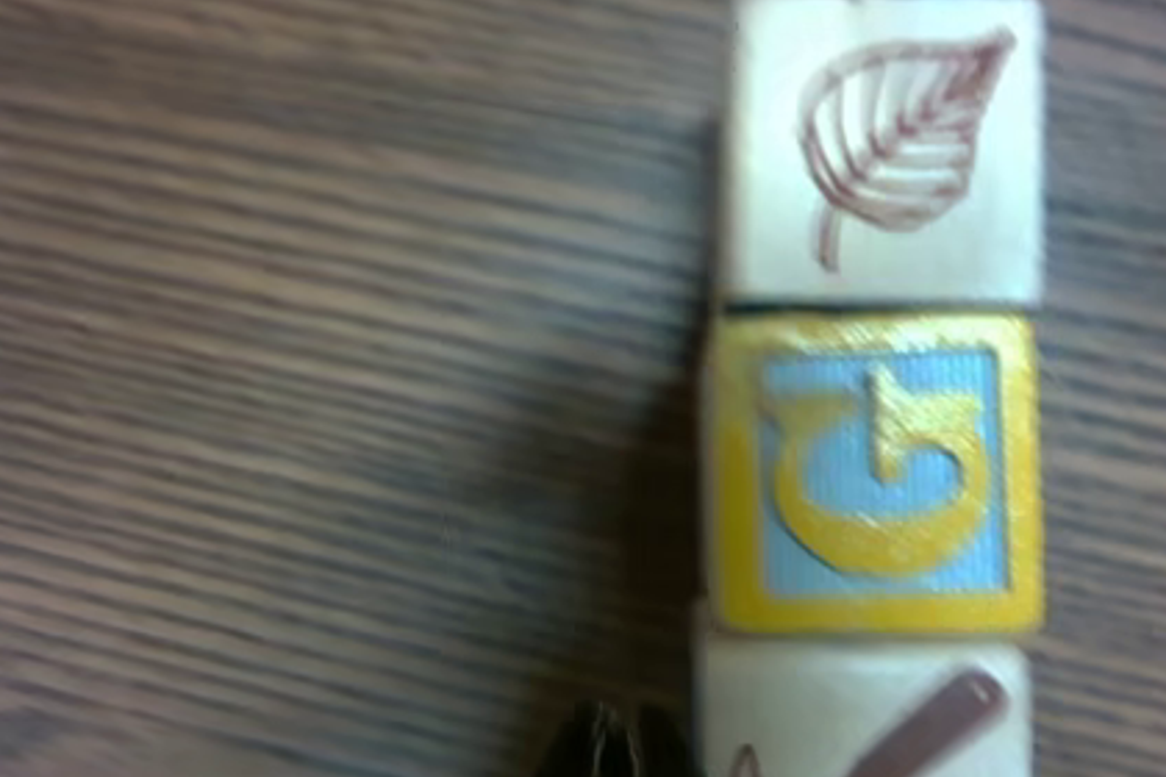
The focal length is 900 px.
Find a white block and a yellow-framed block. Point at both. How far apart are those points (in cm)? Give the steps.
White block: pixel (886, 79), depth: about 8.5 cm
Yellow-framed block: pixel (875, 514), depth: about 8.4 cm
Difference in the image plane: about 4.1 cm
Depth difference = 8.5 - 8.4 = 0.1 cm
Distance = sqrt(difference in the image plane^2 + depth difference^2) = sqrt(4.1^2 + 0.1^2) = 4.1 cm
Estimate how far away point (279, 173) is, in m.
0.120
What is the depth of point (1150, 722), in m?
0.110
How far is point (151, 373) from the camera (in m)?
0.120
